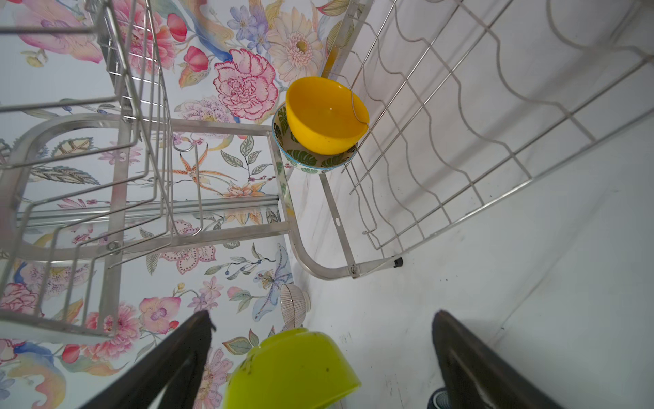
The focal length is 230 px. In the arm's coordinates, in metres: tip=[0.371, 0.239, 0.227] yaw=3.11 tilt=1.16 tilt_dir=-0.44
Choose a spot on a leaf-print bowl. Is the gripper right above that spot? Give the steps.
Leaf-print bowl: at (312, 162)
Where the gripper would land: (549, 248)
Gap right in the picture: about -0.180 m
Gap up in the picture: about 0.069 m
Picture right, in the arm's axes = (cos(yaw), sin(yaw)) = (cos(3.11), sin(3.11)) = (-1.000, 0.032)
Picture up, in the arm's axes = (-sin(yaw), cos(yaw)) = (-0.032, -1.000)
Move = gap right * picture right + gap up * picture up = -0.180 * (-1.000, 0.032) + 0.069 * (-0.032, -1.000) = (0.178, -0.075) m
Target = tip + move = (0.371, 0.239) + (0.178, -0.075) = (0.549, 0.164) m
Distance to move = sqrt(0.178^2 + (-0.075)^2) = 0.193 m
Lined up (within 0.02 m)? 0.193 >= 0.02, so no
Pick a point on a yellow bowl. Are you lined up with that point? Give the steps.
Yellow bowl: at (312, 124)
Where the gripper would land: (549, 248)
Gap right in the picture: about -0.175 m
Gap up in the picture: about 0.113 m
Picture right, in the arm's axes = (cos(yaw), sin(yaw)) = (cos(3.11), sin(3.11)) = (-1.000, 0.032)
Picture up, in the arm's axes = (-sin(yaw), cos(yaw)) = (-0.032, -1.000)
Move = gap right * picture right + gap up * picture up = -0.175 * (-1.000, 0.032) + 0.113 * (-0.032, -1.000) = (0.171, -0.119) m
Target = tip + move = (0.371, 0.239) + (0.171, -0.119) = (0.542, 0.120) m
Distance to move = sqrt(0.171^2 + (-0.119)^2) = 0.208 m
Lined up (within 0.02 m)? 0.208 >= 0.02, so no
